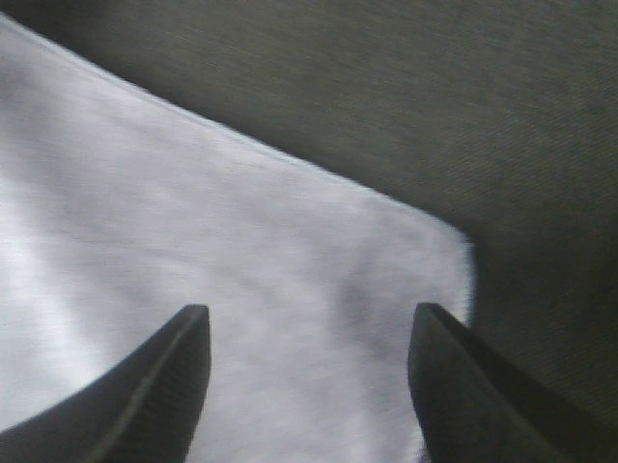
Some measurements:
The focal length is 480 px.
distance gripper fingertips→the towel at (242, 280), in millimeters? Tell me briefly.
Something like 95 millimeters.
